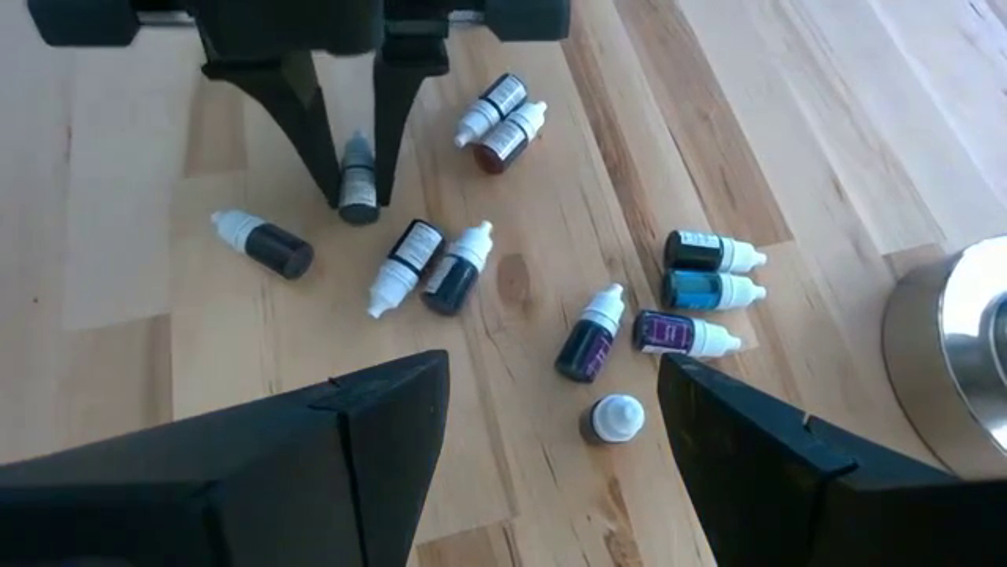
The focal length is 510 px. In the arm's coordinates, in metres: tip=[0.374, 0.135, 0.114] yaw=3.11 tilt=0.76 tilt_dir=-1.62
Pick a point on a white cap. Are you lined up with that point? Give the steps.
White cap: at (617, 416)
Where the gripper would land if lowered straight down: (532, 440)
Offset right in the picture ~ 0.030 m
Offset up in the picture ~ 0.005 m
Picture right, in the arm's axes = (cos(yaw), sin(yaw)) = (cos(3.11), sin(3.11)) = (-1.000, 0.032)
Picture up, in the arm's axes = (-sin(yaw), cos(yaw)) = (-0.032, -1.000)
Move = offset right * picture right + offset up * picture up = 0.030 * (-1.000, 0.032) + 0.005 * (-0.032, -1.000) = (-0.030, -0.004) m
Goal = tip + move = (0.374, 0.135) + (-0.030, -0.004) = (0.344, 0.131) m
Length of the move = sqrt((-0.030)**2 + (-0.004)**2) = 0.030 m
Lined up (within 0.02 m)? 0.030 >= 0.02, so no
